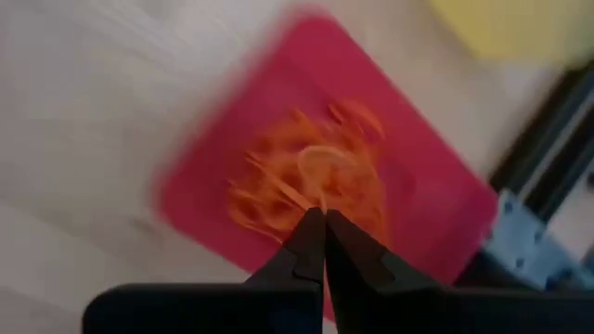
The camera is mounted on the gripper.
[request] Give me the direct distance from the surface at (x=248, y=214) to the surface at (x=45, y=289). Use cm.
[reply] 13.4 cm.
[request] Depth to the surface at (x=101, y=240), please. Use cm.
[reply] 19.3 cm.
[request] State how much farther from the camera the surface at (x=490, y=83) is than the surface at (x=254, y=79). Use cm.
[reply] 5.7 cm.
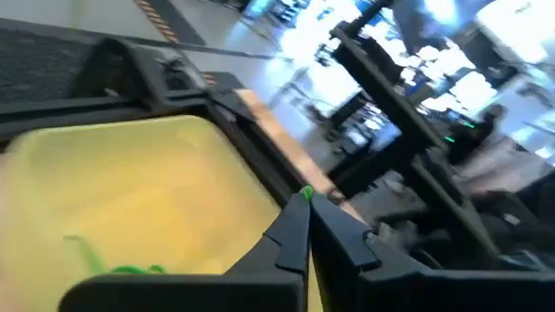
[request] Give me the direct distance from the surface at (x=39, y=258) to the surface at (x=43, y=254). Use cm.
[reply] 0.6 cm.
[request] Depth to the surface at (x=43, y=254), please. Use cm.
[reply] 12.0 cm.
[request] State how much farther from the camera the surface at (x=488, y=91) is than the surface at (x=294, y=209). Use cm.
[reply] 338.2 cm.
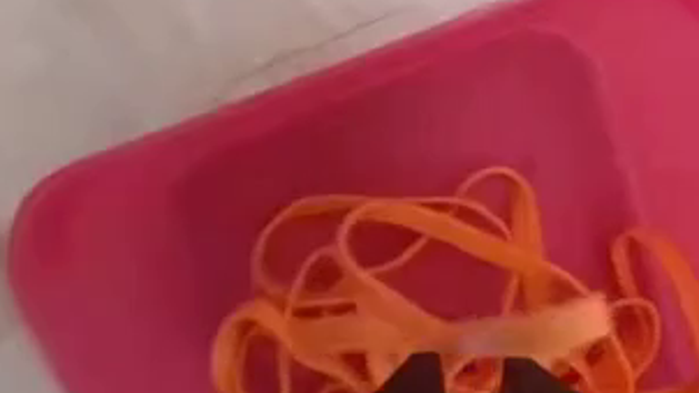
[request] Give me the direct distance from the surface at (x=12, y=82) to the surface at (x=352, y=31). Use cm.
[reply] 7.9 cm.
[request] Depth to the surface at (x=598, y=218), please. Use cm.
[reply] 18.7 cm.
